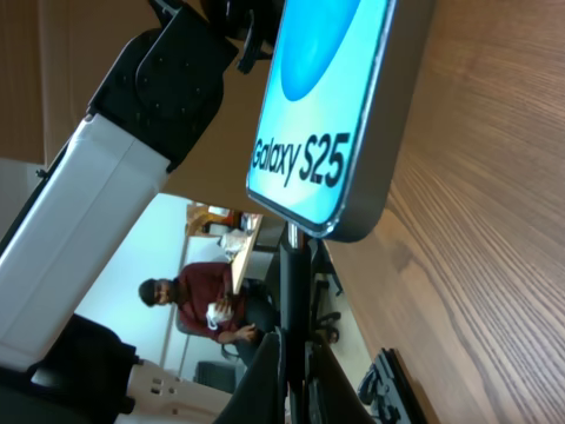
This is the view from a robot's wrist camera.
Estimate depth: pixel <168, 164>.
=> Roughly 23.0 centimetres
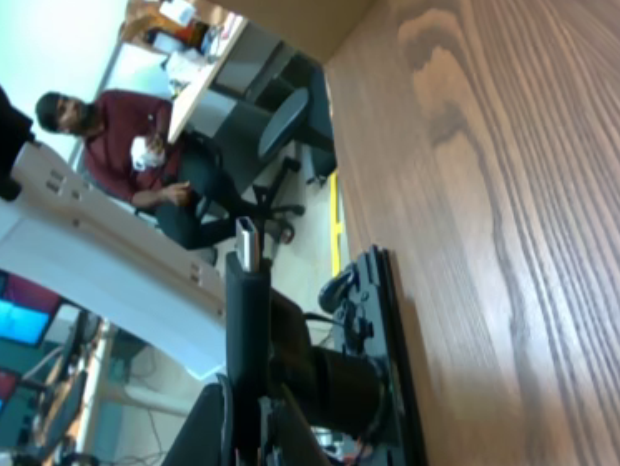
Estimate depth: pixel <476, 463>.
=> Roughly 39.0 centimetres
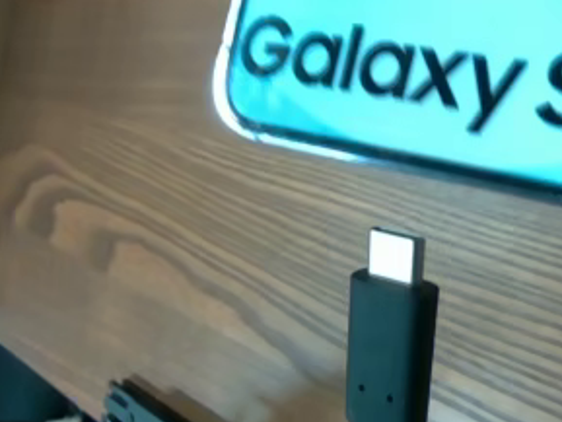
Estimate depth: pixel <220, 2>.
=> Roughly 56.6 centimetres
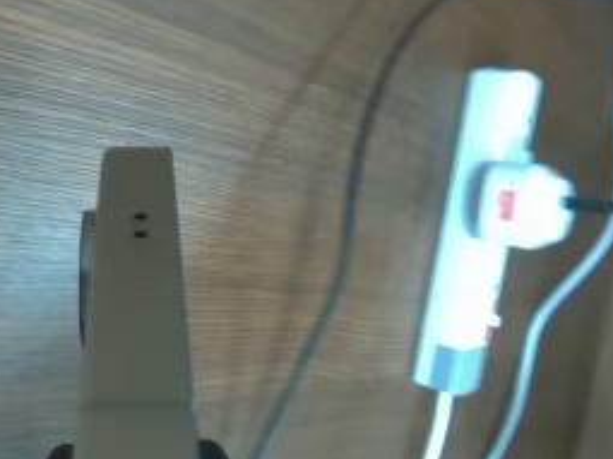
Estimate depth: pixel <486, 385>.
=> Roughly 63.3 centimetres
